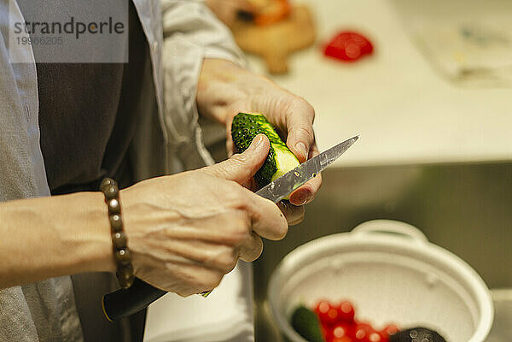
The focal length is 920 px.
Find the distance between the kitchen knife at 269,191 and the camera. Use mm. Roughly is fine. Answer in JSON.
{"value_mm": 631}
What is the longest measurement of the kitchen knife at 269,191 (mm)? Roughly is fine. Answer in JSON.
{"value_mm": 210}
